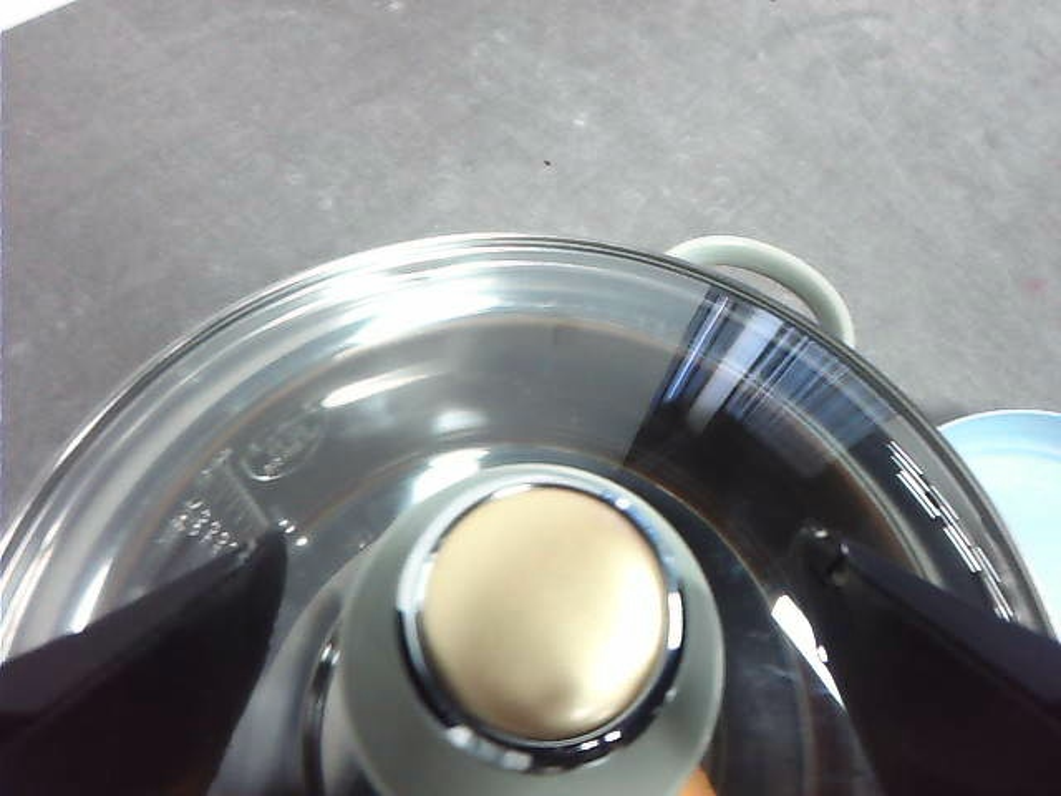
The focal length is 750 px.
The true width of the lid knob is 4 centimeters.
